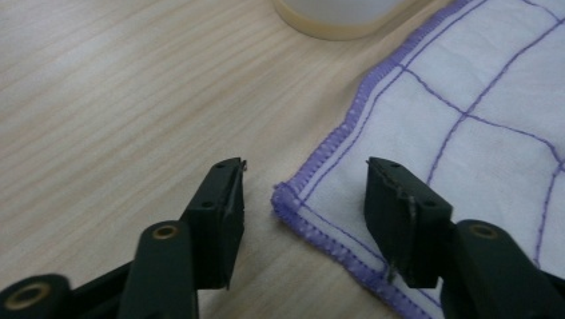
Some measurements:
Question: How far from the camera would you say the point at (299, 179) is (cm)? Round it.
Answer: 11

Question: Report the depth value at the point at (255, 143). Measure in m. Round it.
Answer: 0.12

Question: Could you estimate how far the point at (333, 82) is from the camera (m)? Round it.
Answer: 0.14

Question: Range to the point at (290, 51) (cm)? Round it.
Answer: 14

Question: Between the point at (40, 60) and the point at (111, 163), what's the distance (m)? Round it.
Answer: 0.07

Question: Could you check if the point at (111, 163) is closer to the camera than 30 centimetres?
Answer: Yes.

